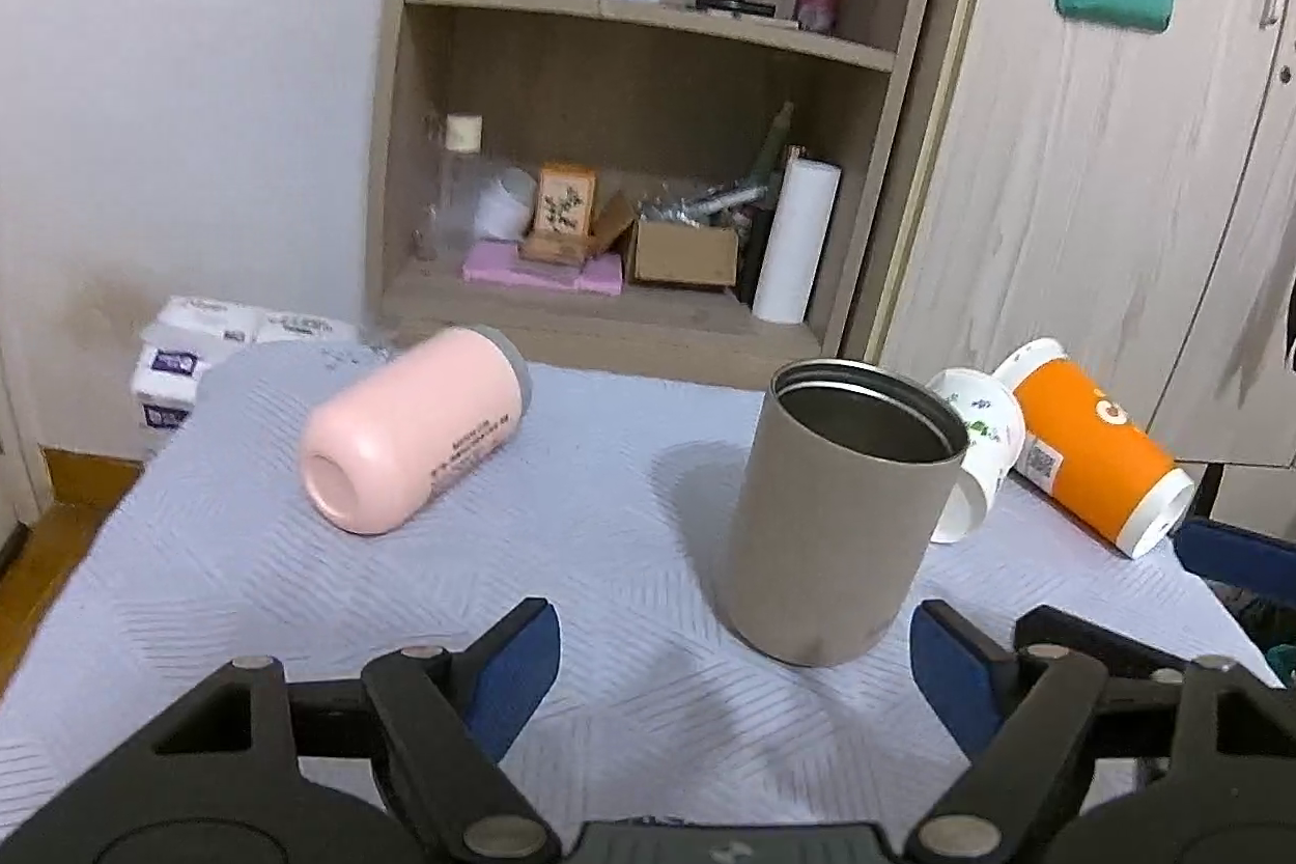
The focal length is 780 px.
Input: Sweeping the orange cup at <1097, 446> away from the taupe metal cup at <838, 508> means moving it which way in the image, left or right?
Output: right
Input: If a line-scan sensor read this frame column by column starting from the right edge, which would it capture first, the orange cup at <1097, 446> or the taupe metal cup at <838, 508>?
Output: the orange cup
Input: If the pink cup at <413, 441> were pushed directly away from the centre of the photo, which way would it move in the image, left or right?
Output: left
